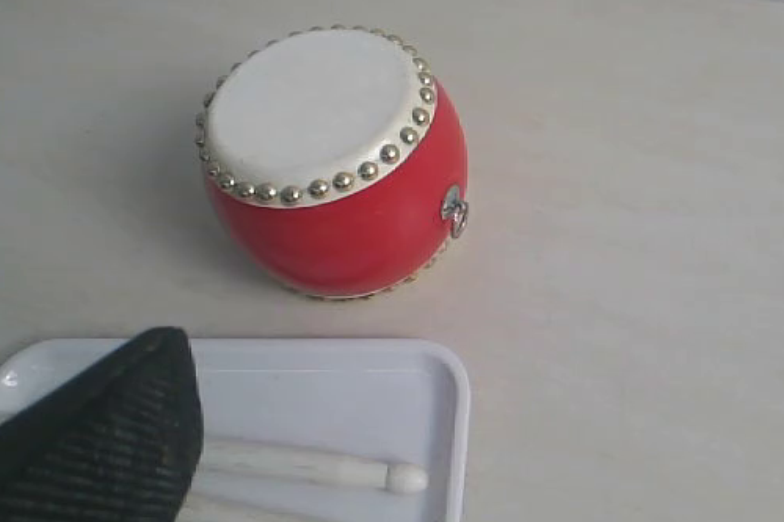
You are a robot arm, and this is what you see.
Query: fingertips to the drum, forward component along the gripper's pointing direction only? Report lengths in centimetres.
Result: about 24.5 cm
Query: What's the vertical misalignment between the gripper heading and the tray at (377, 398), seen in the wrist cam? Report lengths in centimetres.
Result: down by 18.0 cm
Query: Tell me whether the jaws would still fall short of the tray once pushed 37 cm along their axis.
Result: no
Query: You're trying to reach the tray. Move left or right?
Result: left
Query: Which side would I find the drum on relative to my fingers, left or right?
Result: left
